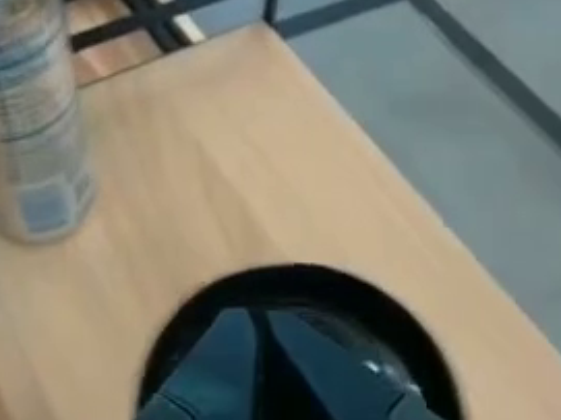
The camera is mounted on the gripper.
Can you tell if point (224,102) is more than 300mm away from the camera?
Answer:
yes
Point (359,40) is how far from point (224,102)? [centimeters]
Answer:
161.1
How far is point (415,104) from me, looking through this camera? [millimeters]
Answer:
1769
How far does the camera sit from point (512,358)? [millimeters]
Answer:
290
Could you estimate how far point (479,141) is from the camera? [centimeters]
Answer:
171.5
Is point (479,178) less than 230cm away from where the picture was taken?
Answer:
yes
